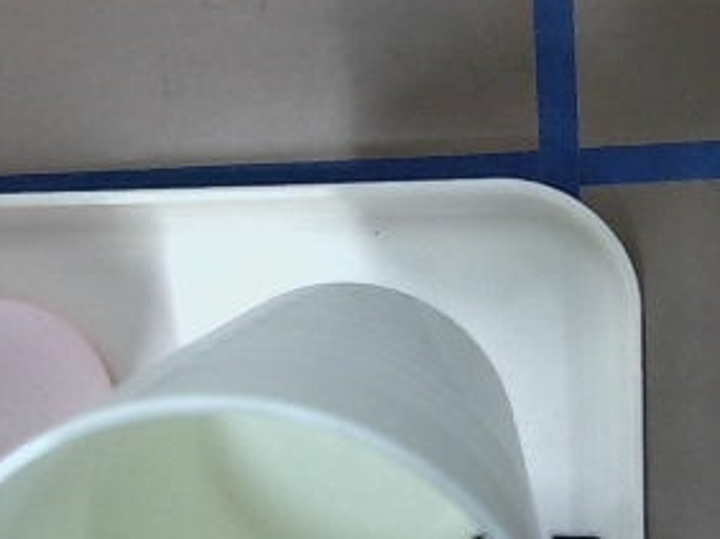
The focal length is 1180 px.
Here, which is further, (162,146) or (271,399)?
(162,146)

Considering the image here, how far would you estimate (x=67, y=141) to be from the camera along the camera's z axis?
31.6cm

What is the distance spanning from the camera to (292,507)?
8.70 inches

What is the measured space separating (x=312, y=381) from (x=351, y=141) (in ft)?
0.53

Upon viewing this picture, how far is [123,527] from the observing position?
198mm

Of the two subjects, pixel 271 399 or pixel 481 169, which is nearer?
pixel 271 399

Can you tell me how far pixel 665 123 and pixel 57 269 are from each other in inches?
6.46

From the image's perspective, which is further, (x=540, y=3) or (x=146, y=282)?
(x=146, y=282)

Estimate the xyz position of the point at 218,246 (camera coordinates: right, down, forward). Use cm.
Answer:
(-3.7, -0.6, 31.7)

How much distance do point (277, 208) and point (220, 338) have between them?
129 mm

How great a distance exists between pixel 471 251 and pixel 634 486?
0.252 ft

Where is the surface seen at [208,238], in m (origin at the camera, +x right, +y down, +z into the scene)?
(-0.040, -0.008, 0.316)

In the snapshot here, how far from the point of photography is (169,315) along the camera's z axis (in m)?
0.32

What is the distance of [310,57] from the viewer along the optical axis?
30.0 centimetres

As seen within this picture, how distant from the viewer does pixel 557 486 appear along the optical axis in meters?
0.32

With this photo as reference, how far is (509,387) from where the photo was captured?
316 mm

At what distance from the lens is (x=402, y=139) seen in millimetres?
303

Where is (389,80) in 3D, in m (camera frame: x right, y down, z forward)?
(0.007, -0.048, 0.299)

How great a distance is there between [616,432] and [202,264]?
11.8 cm

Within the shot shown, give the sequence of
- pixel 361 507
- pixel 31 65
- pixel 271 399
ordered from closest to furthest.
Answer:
pixel 271 399
pixel 361 507
pixel 31 65

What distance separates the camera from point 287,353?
0.536ft

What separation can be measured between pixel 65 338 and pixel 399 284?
0.287ft

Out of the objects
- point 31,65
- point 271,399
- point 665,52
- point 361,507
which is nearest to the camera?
point 271,399
